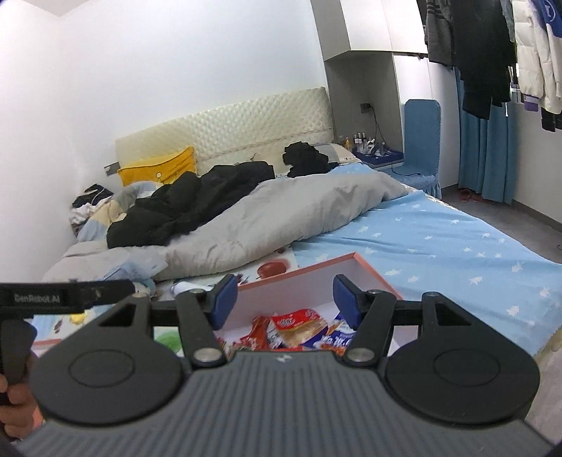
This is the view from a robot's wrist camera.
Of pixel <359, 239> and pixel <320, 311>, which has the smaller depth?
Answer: Pixel <320, 311>
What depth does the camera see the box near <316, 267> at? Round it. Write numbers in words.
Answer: Fifty-three centimetres
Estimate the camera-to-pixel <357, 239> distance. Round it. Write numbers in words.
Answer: Seventy-seven centimetres
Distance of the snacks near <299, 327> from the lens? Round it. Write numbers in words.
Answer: Fifty centimetres
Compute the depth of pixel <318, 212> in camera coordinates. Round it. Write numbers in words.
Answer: Eighty-two centimetres
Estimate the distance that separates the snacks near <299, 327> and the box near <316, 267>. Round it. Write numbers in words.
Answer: Thirteen centimetres
